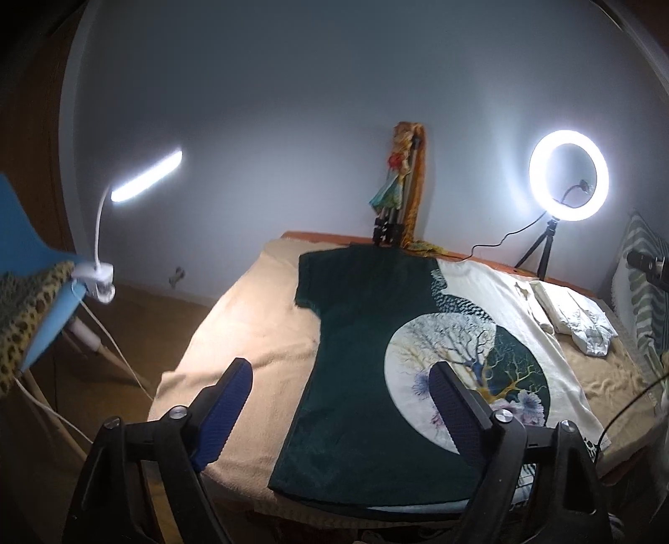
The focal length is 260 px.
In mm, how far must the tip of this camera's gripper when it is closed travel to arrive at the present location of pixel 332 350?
223

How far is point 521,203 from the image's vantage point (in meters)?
0.558

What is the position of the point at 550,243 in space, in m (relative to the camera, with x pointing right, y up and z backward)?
(0.619, 0.125, -0.548)

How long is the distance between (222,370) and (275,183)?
0.511 metres

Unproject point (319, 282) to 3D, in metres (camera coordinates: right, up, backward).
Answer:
(-0.034, 0.008, -0.483)

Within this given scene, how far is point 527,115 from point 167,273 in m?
1.308

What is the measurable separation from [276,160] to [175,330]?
66.1 centimetres

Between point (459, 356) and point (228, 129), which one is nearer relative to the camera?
point (459, 356)

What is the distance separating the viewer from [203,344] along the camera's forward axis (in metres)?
0.330

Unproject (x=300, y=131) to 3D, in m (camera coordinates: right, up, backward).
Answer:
(-0.093, 0.386, -0.555)

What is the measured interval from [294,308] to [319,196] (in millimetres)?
349

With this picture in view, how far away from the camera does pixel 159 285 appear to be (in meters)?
0.895

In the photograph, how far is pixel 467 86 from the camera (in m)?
0.427

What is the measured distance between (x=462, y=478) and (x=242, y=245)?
0.776m

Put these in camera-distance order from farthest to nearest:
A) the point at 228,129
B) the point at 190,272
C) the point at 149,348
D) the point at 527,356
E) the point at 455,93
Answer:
the point at 190,272
the point at 149,348
the point at 228,129
the point at 455,93
the point at 527,356

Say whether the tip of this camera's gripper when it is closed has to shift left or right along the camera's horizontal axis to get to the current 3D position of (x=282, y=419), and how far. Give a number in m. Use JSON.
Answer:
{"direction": "left", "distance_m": 0.061}

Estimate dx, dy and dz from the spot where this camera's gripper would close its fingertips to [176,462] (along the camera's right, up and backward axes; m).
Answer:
(-0.042, -0.011, 0.085)

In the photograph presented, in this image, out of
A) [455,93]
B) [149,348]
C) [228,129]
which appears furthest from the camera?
[149,348]

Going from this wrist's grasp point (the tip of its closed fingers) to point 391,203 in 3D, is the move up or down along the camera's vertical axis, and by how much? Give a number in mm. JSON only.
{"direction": "up", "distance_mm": 235}

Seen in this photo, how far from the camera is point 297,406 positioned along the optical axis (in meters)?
0.272

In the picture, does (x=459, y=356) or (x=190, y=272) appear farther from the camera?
(x=190, y=272)

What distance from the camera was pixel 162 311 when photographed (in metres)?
0.829

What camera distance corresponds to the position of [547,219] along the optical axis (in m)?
0.554

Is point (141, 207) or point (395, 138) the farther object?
point (141, 207)

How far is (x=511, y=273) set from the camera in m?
0.630

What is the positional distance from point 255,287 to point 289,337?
5.82 inches

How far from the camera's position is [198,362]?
0.995 feet
